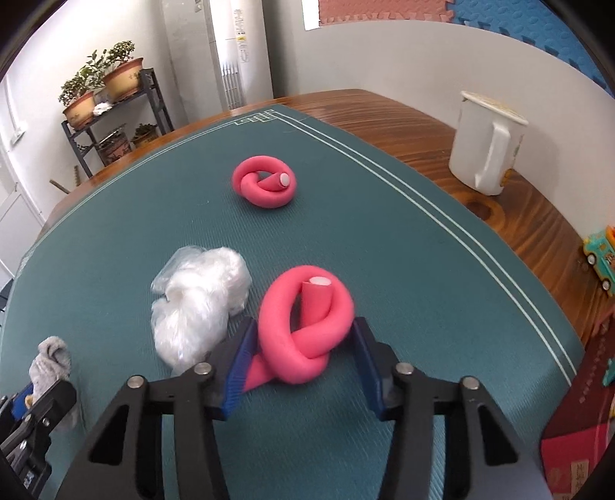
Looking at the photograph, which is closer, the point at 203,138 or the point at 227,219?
the point at 227,219

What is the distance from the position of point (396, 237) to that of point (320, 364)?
112mm

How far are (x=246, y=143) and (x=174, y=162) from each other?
121mm

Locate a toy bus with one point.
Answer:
(602,262)

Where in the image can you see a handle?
[499,152]

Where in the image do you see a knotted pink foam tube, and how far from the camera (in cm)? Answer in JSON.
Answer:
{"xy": [305, 327], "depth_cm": 11.4}

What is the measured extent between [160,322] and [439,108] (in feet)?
1.767

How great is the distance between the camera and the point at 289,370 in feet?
0.313

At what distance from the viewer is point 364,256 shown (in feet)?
0.522

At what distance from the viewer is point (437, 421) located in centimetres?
8.8

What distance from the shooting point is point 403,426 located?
0.049 metres

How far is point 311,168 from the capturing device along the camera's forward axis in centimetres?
23.7

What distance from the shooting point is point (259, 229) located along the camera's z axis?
0.608ft

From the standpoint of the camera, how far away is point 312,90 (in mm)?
814

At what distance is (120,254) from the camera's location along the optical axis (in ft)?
0.624

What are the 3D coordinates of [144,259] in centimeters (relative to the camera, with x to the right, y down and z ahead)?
(-14.3, -0.3, 18.0)

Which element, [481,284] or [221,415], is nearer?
[221,415]

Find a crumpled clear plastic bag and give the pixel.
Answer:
(200,307)

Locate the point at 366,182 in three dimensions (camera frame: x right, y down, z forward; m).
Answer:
(0.061, -0.077, 0.213)

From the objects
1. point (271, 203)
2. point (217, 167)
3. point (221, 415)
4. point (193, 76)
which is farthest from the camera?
point (193, 76)

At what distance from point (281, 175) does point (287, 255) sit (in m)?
0.066
